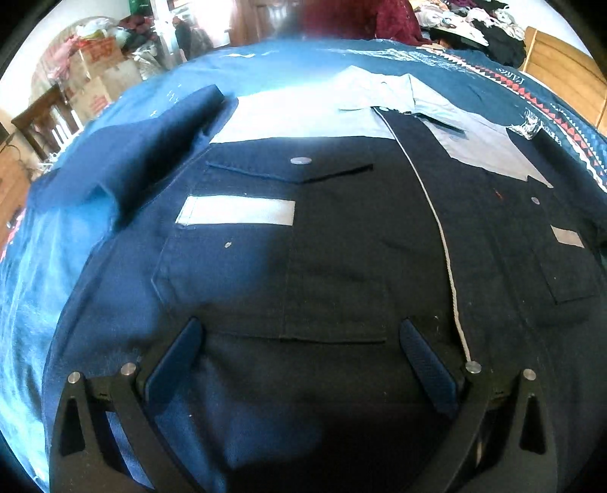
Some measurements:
The point at (204, 432) sits 74 mm from the camera.
The distance from the camera to the point at (234, 243) comes out to 137 mm.
Checking the point at (417, 153) against the point at (276, 442), the farther from the camera turns out to be the point at (417, 153).
Measured from the camera, the point at (164, 165) sits behind the point at (372, 251) by 57 mm.
Seen from the camera, the point at (271, 199) lies at a depth of 154 mm.
In the real scene, the point at (372, 251) and the point at (417, 153) are separated by 123 mm, point to point.
